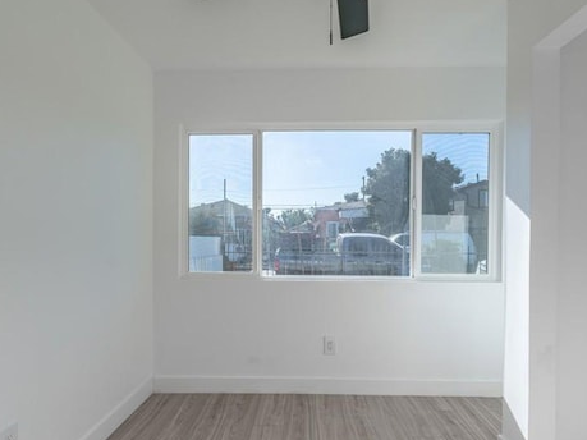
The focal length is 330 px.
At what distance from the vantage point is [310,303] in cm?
263

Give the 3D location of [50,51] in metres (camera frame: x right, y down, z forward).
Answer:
(-1.19, -0.82, 1.74)

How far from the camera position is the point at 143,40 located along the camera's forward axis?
94.1 inches

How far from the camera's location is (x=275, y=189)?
2807mm

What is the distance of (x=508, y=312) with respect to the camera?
178 centimetres

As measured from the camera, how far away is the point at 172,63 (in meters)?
2.69

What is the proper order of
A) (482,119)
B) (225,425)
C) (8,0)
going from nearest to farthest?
(8,0), (225,425), (482,119)

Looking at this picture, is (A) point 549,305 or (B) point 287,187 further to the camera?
(B) point 287,187

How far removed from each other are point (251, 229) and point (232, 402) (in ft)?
4.48

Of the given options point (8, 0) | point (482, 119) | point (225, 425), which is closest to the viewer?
point (8, 0)

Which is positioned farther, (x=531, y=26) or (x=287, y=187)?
(x=287, y=187)

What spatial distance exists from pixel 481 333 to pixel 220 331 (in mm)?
2117

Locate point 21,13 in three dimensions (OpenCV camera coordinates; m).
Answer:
(-1.20, -0.91, 1.59)

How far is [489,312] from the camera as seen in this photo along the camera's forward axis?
98.1 inches

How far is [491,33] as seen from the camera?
2.14m

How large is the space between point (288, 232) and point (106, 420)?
1768 millimetres

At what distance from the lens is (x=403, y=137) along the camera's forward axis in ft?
8.89

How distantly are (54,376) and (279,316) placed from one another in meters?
1.45

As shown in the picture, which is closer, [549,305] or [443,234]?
[549,305]

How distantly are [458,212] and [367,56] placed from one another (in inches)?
55.9

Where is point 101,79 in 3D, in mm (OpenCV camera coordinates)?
(-1164, -851, 2140)

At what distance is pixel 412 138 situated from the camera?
2.70m

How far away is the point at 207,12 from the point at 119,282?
1.80 m
